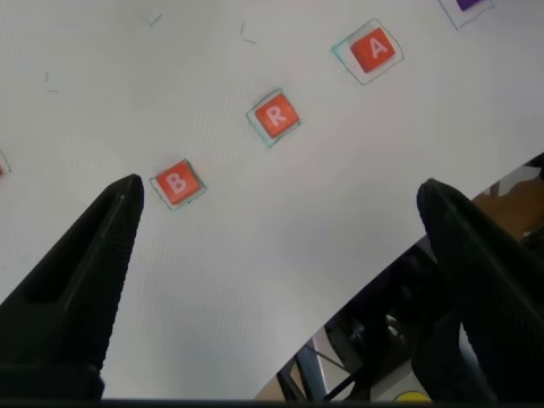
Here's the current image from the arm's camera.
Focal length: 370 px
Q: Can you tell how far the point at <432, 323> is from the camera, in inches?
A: Looks like 15.3 inches.
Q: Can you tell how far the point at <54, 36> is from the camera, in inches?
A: Looks like 12.4 inches.
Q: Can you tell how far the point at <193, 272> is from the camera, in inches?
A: Looks like 13.4 inches.
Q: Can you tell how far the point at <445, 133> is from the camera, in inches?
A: Looks like 15.0 inches.
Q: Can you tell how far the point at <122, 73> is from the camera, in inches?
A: Looks like 12.8 inches.
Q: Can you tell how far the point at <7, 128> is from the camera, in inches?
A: Looks like 12.2 inches.
